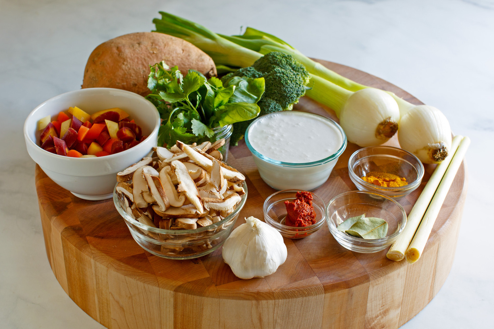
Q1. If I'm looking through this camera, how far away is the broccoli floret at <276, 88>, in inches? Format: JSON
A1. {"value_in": 31.7}

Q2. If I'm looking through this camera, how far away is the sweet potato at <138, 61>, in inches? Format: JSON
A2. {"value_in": 31.9}

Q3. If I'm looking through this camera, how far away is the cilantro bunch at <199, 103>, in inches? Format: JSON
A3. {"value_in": 29.1}

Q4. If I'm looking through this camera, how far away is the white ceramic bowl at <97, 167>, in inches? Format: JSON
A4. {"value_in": 26.4}

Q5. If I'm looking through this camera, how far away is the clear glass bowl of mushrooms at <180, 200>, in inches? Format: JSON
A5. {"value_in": 24.5}

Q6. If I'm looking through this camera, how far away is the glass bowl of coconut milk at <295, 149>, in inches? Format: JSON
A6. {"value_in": 28.5}

